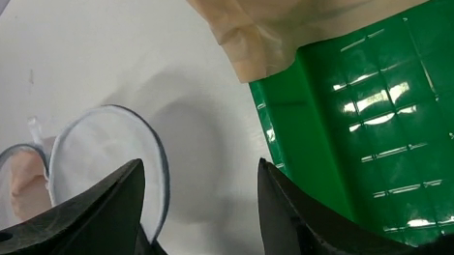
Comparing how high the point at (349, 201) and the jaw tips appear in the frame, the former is lower.
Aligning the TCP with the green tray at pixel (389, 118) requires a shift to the right.
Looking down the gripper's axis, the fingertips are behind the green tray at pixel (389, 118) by 94 mm.
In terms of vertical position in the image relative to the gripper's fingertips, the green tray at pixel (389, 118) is further up.
